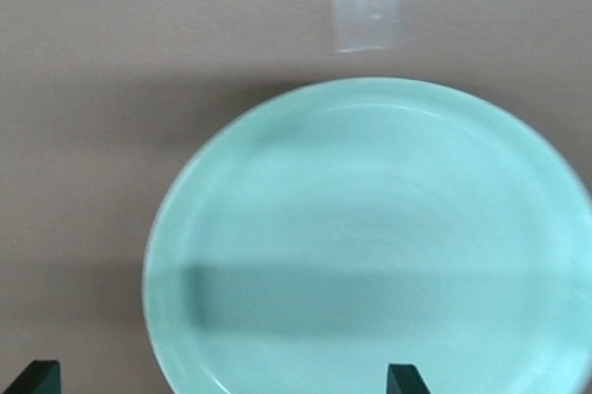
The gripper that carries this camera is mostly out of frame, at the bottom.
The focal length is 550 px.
(1) What's the left-right, up-down, front-back correction to get the jaws on the green plate @ (x=377, y=281)?
A: right 0.060 m; up 0.006 m; forward 0.073 m B: left 0.060 m; up 0.006 m; forward 0.073 m
Solution: A: right 0.060 m; up 0.006 m; forward 0.073 m
